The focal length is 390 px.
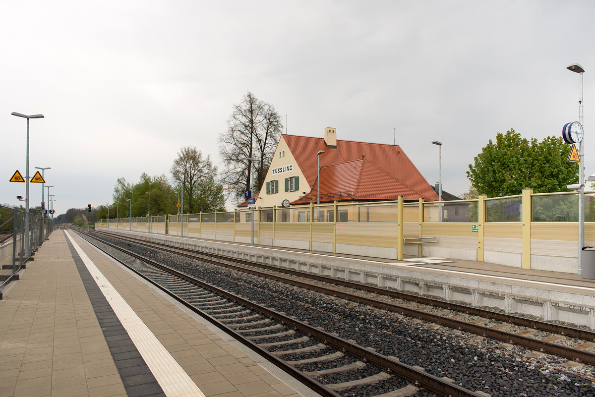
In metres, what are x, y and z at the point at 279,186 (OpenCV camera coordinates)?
(-1.95, -1.37, 43.56)

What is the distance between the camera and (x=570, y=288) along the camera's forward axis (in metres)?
8.17

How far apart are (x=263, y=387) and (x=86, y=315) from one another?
4581 millimetres

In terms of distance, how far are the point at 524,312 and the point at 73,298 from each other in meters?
9.68

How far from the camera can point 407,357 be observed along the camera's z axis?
17.8 ft

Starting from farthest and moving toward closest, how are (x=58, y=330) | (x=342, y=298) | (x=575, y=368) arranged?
(x=342, y=298) → (x=58, y=330) → (x=575, y=368)

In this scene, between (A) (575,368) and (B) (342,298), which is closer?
(A) (575,368)

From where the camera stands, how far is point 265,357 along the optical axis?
17.4ft

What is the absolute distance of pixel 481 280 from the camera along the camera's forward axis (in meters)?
9.05

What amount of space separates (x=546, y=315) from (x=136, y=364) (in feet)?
24.1

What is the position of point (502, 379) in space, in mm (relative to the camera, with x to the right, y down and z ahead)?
(2457, 2180, 4730)

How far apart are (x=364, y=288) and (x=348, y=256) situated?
510 centimetres

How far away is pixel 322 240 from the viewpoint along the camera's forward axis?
18969 millimetres

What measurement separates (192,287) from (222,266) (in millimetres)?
5126

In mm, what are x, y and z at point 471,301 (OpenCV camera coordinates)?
(4038, 2385, 9148)

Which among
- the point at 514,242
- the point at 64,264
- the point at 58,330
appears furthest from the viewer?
the point at 64,264

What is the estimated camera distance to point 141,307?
7898 millimetres

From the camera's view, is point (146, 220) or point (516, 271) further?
point (146, 220)

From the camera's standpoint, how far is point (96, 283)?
11039 millimetres

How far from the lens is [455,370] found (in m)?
4.96

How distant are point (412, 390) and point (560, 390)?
169cm

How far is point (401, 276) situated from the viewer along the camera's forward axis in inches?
433
